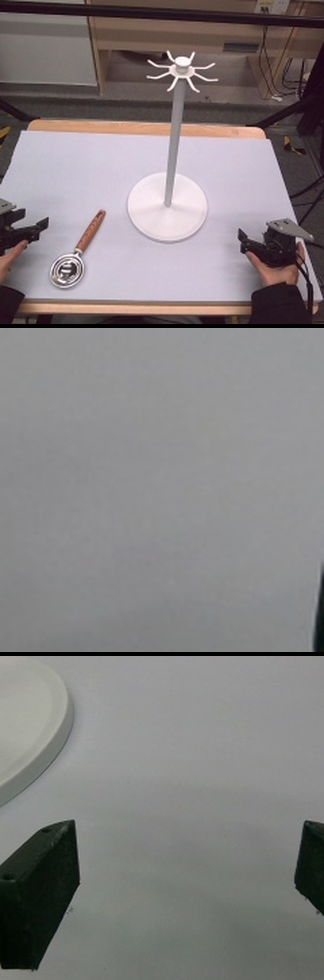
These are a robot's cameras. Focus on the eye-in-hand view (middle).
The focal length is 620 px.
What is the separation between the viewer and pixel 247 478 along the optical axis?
0.19m

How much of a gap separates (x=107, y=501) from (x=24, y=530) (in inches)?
1.02

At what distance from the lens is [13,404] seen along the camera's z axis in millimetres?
195

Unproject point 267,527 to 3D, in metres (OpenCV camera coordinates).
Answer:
(0.029, 0.011, 0.183)

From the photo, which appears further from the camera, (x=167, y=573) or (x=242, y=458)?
(x=242, y=458)

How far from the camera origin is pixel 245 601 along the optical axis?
0.545 feet

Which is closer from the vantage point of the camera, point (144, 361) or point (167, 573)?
point (167, 573)

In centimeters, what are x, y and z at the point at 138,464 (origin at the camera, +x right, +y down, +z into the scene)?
(-0.7, -0.8, 18.9)

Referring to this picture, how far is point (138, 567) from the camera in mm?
166

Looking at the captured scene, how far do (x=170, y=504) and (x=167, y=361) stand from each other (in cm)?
6.3

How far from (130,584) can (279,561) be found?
0.04m

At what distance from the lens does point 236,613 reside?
0.536 ft

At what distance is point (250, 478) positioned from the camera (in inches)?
7.64

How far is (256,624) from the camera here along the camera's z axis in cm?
16.2

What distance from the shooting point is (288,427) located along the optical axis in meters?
0.21

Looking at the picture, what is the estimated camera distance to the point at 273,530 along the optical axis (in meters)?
0.18

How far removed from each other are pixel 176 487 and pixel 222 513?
0.01 metres

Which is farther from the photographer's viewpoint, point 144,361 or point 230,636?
point 144,361

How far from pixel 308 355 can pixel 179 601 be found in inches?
4.63

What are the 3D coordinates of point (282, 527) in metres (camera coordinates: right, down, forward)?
(0.033, 0.011, 0.185)
